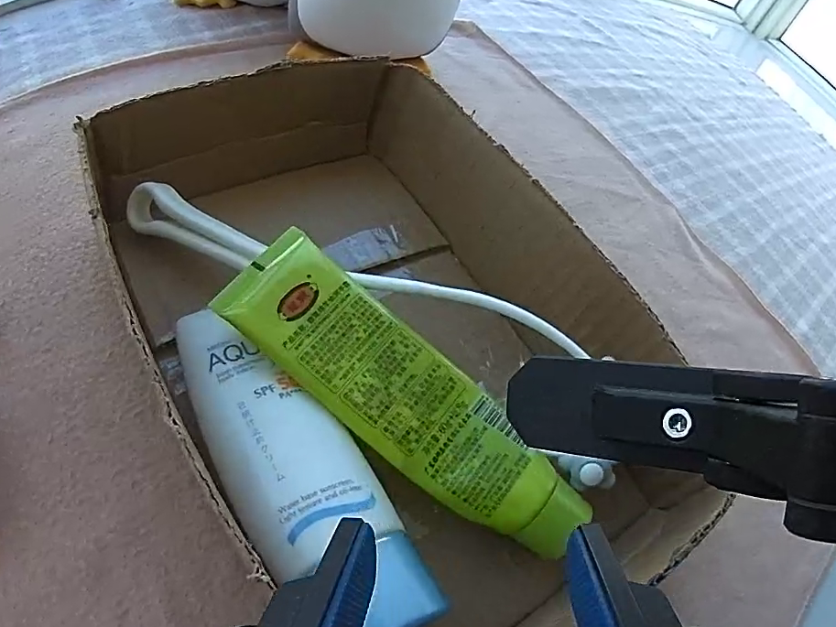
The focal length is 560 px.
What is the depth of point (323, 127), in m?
0.266
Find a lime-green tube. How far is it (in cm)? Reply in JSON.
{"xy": [404, 399], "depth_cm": 19.5}
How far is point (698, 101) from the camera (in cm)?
57.7
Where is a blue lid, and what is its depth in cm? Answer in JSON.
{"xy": [404, 601], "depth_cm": 15.6}
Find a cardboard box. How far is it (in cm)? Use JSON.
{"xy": [363, 156], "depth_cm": 29.7}
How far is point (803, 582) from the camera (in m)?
0.264
